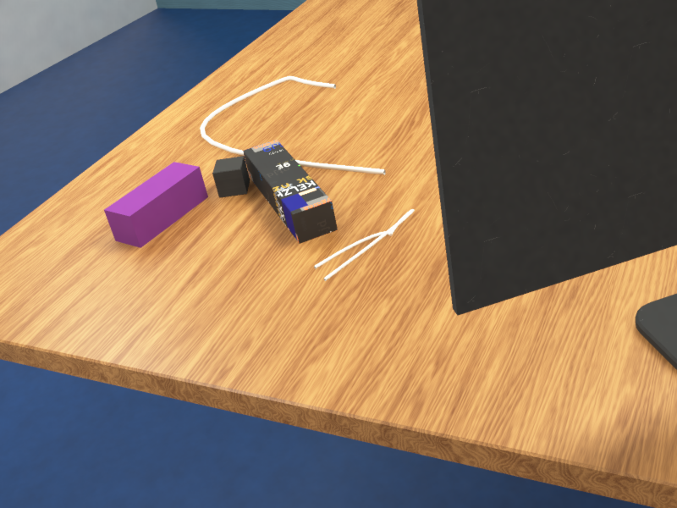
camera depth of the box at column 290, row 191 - 935 mm
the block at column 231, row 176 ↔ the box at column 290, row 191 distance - 115 mm
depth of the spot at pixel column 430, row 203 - 940 mm
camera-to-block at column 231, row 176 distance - 1017 mm
